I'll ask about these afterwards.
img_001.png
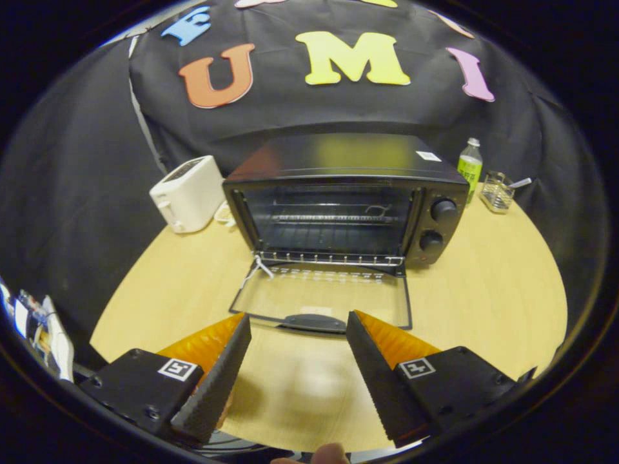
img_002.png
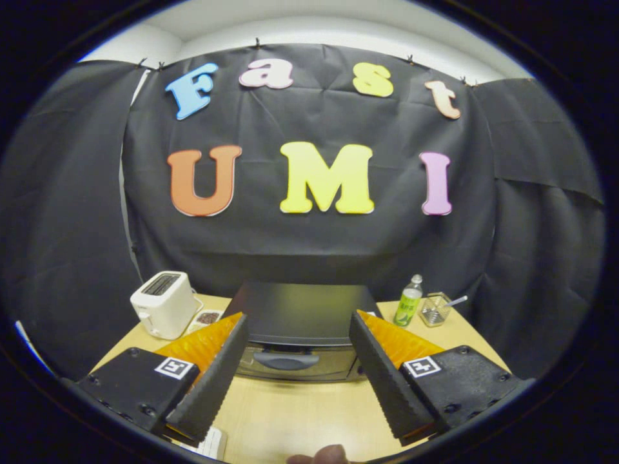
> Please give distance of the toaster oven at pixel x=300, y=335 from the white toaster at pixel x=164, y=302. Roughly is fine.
Best guess: 0.36 m.
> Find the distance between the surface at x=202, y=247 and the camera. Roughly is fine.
It's about 0.74 m away.
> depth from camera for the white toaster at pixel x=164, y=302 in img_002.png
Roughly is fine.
About 0.41 m from the camera.
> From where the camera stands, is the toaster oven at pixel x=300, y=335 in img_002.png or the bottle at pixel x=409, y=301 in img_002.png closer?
Looks like the toaster oven.
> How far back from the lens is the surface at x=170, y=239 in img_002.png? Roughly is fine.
Its depth is about 0.73 m.
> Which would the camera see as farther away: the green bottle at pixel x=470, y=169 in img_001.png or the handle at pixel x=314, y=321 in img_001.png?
the green bottle
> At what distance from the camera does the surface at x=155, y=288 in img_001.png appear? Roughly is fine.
Estimated at 0.35 m.
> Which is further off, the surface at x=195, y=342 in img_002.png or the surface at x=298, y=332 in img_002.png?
It would be the surface at x=298, y=332 in img_002.png.
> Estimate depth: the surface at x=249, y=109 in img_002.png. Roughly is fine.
Close to 0.69 m.
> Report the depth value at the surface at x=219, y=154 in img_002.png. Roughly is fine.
I'd estimate 0.71 m.
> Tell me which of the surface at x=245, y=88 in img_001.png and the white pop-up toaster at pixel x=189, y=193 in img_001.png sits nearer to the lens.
The white pop-up toaster at pixel x=189, y=193 in img_001.png is the nearer one.
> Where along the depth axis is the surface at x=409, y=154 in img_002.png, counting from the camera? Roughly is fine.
Depth: 0.76 m.
